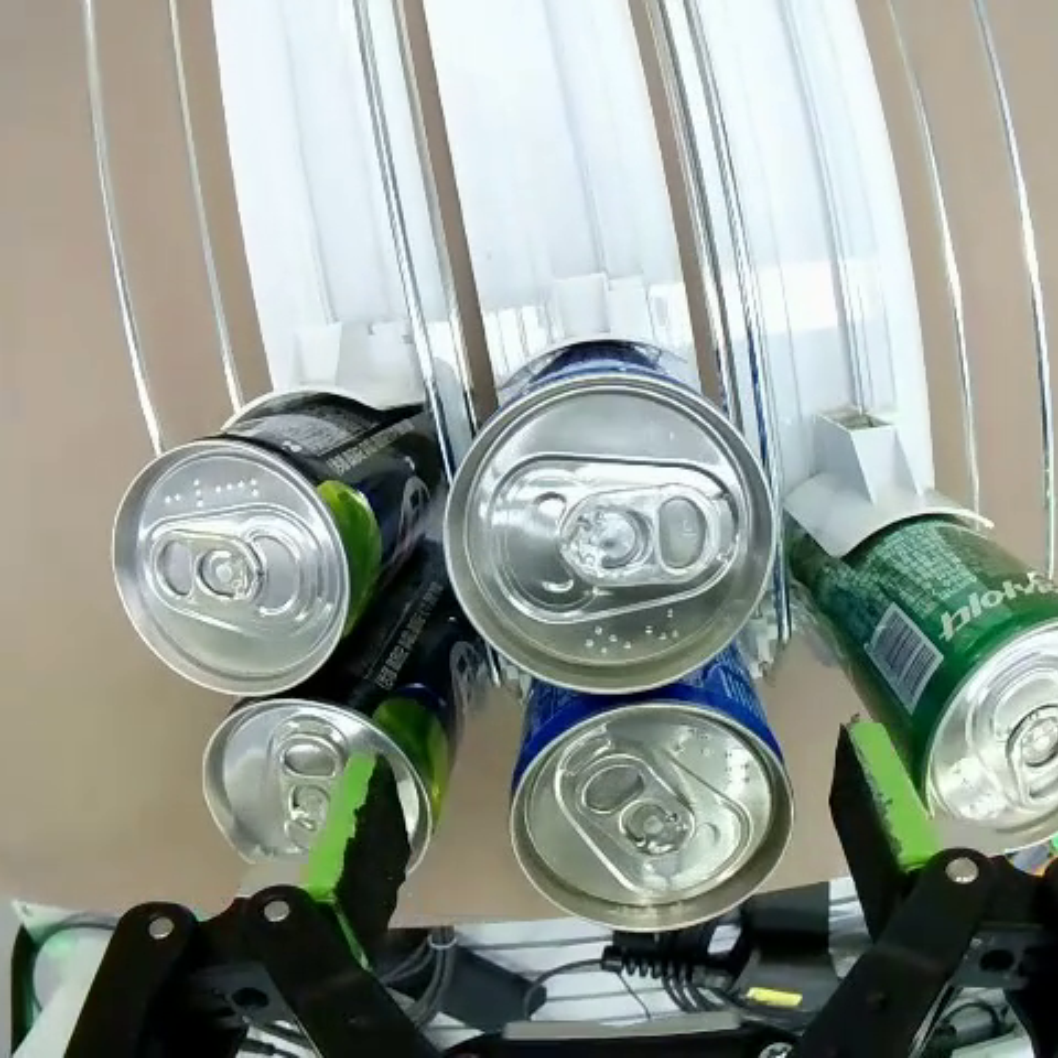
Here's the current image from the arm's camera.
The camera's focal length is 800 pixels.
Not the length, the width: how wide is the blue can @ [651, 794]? about 0.050 meters
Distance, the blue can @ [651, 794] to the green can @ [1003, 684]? about 0.066 meters
